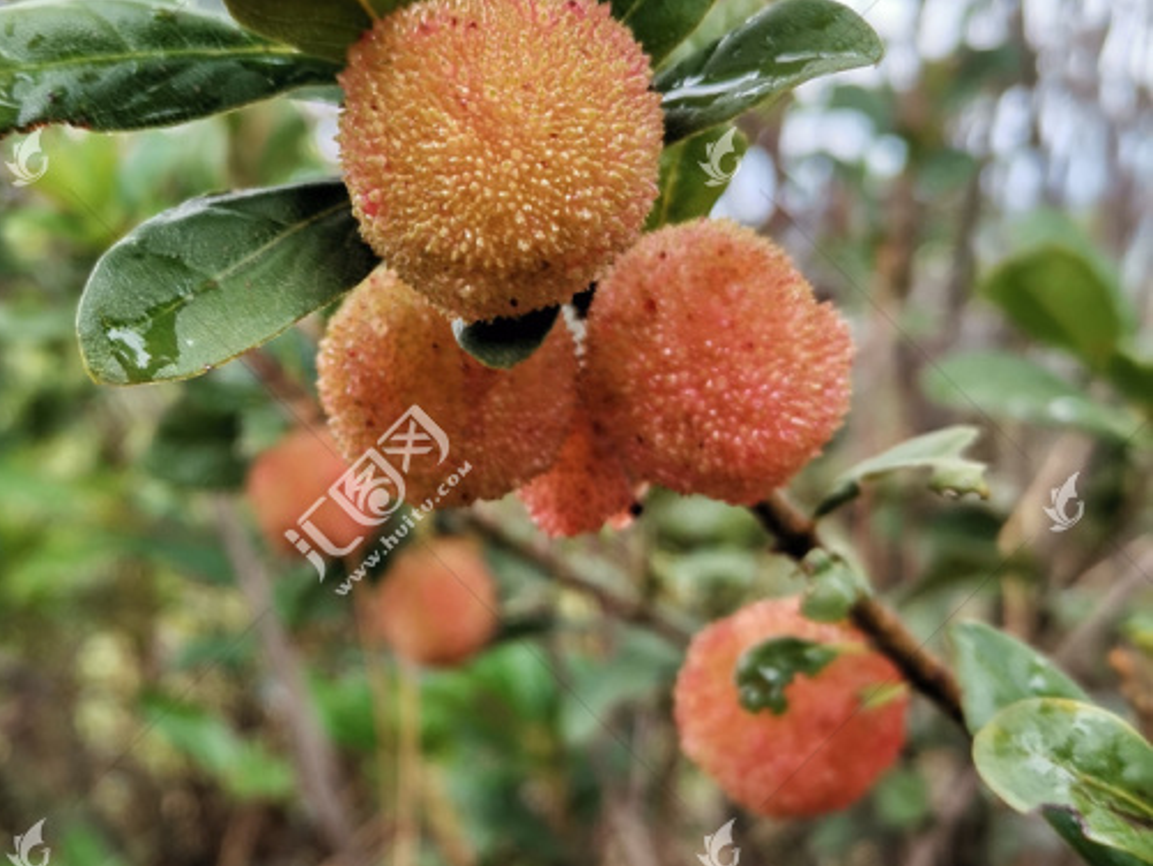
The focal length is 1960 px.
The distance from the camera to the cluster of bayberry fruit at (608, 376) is 9.9 cm.
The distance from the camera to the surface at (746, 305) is 9.6 cm.
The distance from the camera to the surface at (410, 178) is 8.7 cm.
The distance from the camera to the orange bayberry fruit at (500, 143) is 8.6 cm.
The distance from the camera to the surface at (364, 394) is 9.6 cm.
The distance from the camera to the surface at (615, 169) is 8.7 cm.
